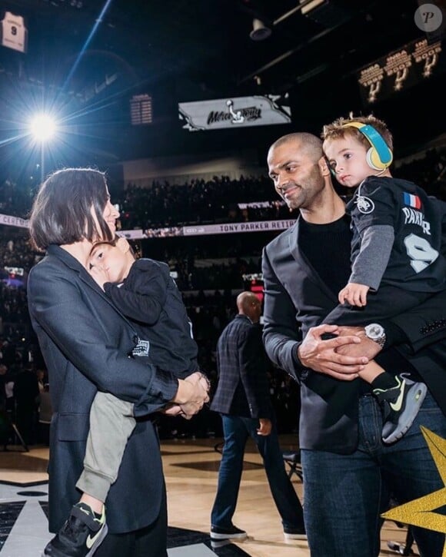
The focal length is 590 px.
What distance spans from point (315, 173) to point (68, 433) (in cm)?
120

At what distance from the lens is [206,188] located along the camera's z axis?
20.3 meters

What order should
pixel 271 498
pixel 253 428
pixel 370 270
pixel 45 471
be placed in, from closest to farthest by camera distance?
1. pixel 370 270
2. pixel 253 428
3. pixel 271 498
4. pixel 45 471

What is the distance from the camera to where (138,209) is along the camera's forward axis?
65.1 feet

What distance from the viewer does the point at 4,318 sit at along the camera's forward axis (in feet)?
54.8

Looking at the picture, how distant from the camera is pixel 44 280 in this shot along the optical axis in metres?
1.64

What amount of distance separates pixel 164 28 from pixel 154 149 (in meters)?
8.16

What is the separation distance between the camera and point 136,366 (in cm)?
160

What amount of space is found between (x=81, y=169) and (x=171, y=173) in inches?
830

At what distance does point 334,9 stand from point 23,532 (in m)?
9.20

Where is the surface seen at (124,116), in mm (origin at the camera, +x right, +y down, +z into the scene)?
(-3123, -5168, 18688)

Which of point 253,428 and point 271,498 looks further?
point 271,498

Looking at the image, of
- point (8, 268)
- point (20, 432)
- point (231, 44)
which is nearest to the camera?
point (20, 432)

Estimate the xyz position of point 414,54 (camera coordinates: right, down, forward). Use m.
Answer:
(3.31, -3.89, 10.16)

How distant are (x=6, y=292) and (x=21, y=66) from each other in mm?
6428

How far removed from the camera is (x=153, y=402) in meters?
1.63

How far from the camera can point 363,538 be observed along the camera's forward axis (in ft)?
5.74

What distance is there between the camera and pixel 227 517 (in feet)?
13.5

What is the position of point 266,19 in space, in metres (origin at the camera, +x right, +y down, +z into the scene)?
(0.90, -5.34, 12.09)

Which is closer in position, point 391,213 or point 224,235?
point 391,213

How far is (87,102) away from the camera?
1906 cm

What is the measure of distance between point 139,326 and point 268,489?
14.1ft

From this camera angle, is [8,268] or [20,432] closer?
[20,432]
